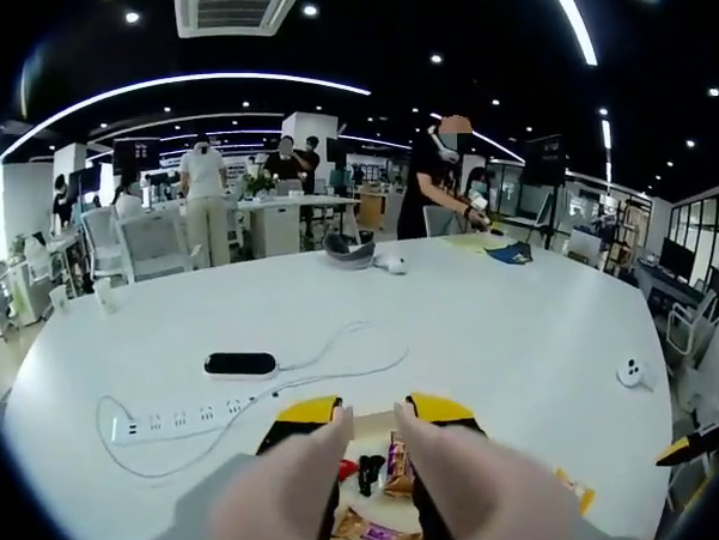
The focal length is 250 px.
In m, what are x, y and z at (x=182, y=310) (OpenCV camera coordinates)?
(-0.409, 0.090, 0.475)

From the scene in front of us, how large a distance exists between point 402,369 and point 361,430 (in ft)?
0.482

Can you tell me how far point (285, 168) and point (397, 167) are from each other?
2.819 metres

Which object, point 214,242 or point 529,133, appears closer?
point 214,242

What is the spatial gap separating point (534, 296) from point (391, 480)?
0.695 meters

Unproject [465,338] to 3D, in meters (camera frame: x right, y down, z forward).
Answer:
(0.207, 0.132, 0.450)

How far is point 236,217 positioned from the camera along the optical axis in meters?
2.294

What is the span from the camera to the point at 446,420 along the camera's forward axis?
0.072 metres

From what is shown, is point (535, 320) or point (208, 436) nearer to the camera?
point (208, 436)

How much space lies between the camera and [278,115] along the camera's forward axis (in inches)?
193.93

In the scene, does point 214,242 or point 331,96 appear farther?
point 331,96

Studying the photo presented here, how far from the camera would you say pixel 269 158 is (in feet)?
11.217

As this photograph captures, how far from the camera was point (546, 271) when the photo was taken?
0.874 metres

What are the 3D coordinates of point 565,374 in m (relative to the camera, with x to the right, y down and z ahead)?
(0.377, 0.189, 0.321)

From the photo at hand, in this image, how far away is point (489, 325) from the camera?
19.44 inches

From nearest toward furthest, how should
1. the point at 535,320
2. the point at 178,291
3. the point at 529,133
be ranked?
the point at 535,320, the point at 178,291, the point at 529,133

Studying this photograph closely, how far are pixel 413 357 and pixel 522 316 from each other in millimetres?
337

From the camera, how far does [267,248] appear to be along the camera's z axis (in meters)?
2.573

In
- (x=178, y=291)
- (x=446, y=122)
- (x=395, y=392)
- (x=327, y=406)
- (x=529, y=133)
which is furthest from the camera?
(x=529, y=133)

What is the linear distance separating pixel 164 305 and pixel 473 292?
31.94 inches

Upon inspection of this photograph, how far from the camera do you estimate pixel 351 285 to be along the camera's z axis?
661mm

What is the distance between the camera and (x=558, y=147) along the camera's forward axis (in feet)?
3.558

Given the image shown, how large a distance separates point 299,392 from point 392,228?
436.6 centimetres
